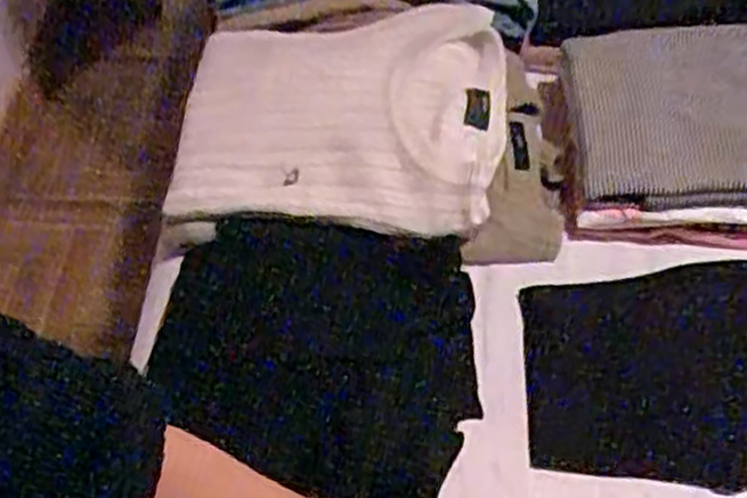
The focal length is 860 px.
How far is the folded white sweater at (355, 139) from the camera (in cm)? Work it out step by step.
Edges: (181, 126), (506, 126)
Actual size ≈ 29.1 cm
Size in the image = 506 - 181 = 325 px
Depth = focal length · actual size / size in the image = 860 · 29.1 / 325 = 77.0 cm
